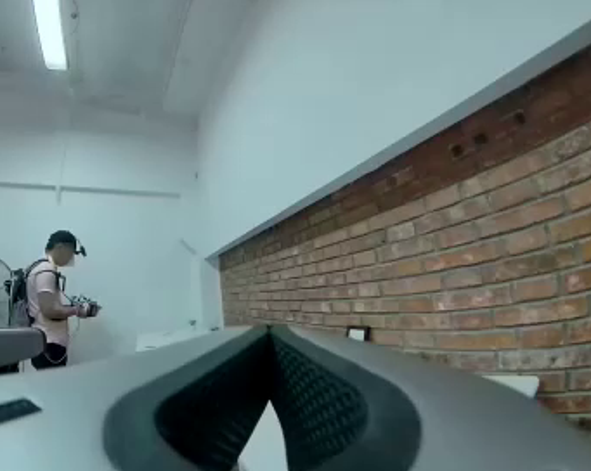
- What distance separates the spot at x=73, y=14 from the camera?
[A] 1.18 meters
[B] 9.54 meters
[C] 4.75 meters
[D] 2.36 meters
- A
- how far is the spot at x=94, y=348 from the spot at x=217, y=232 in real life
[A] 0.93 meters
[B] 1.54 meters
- B
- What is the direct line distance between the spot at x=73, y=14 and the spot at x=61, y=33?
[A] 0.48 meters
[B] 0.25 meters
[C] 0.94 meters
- B
